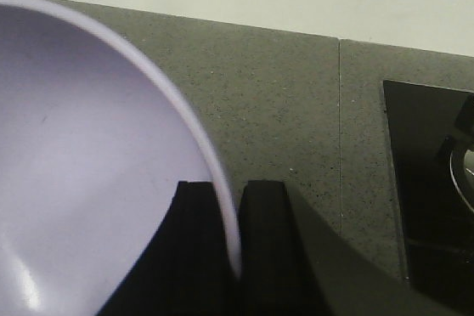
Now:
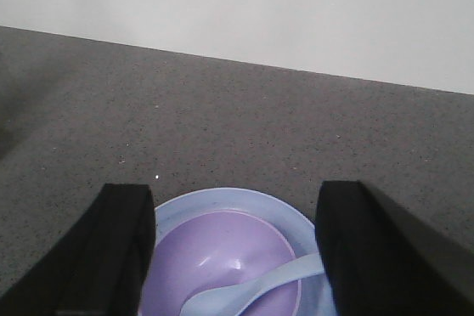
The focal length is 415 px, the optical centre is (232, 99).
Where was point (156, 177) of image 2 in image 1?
hidden
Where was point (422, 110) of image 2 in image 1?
[284, 48]
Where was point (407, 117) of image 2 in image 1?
[271, 55]
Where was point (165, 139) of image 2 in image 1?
hidden
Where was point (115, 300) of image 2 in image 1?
on the gripper
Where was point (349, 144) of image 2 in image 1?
[221, 78]
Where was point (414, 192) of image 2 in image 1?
[273, 113]
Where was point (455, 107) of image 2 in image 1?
[311, 46]
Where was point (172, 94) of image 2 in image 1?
hidden
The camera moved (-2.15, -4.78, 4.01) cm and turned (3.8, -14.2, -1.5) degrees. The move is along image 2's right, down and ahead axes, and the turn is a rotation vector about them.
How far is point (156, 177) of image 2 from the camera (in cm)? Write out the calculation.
In image 1: hidden, so can't triangulate
Depth ≈ 52.0 cm
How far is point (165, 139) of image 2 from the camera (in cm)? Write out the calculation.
In image 1: hidden, so can't triangulate
Depth ≈ 57.4 cm
